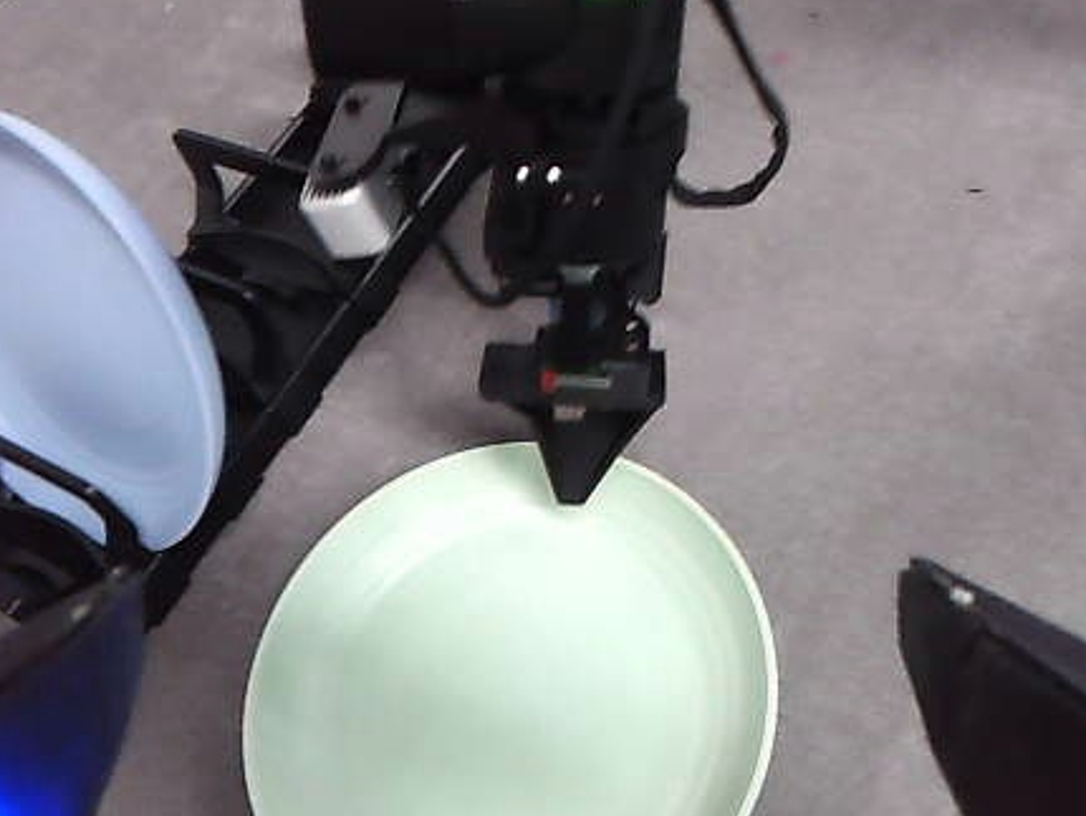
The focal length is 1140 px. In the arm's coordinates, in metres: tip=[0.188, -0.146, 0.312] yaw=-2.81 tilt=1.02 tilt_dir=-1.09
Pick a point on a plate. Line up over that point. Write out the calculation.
Plate: pixel (508, 723)
Where the gripper would land: below the picture
Error right in the picture ≈ -0.082 m
Error up in the picture ≈ 0.099 m
Picture right, in the arm's axes = (cos(yaw), sin(yaw)) = (cos(-2.81), sin(-2.81)) = (-0.946, -0.326)
Picture up, in the arm's axes = (-sin(yaw), cos(yaw)) = (0.326, -0.946)
Move = error right × picture right + error up × picture up = -0.082 × (-0.946, -0.326) + 0.099 × (0.326, -0.946) = (0.110, -0.067) m
Target = tip + move = (0.188, -0.146) + (0.110, -0.067) = (0.298, -0.213) m
Length of the move = √(0.110² + (-0.067)²) = 0.129 m
Already lined up (within 0.02 m)? 0.129 ≥ 0.02, so no
